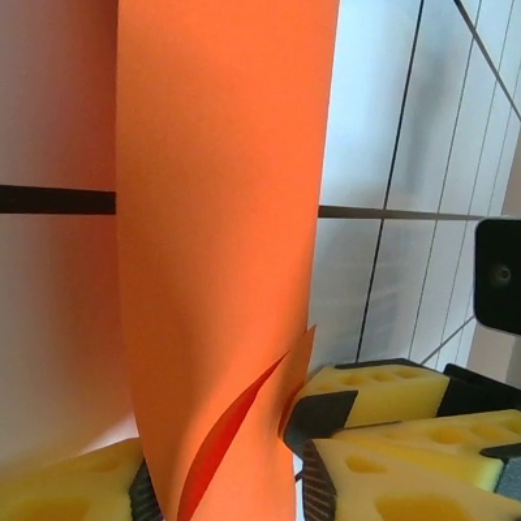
> Can you tell me the distance from the gripper's fingers to the thin orange-red paper sheet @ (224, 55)? In centimetres, please. Tell me briefly.
My estimate: 7.0 cm.
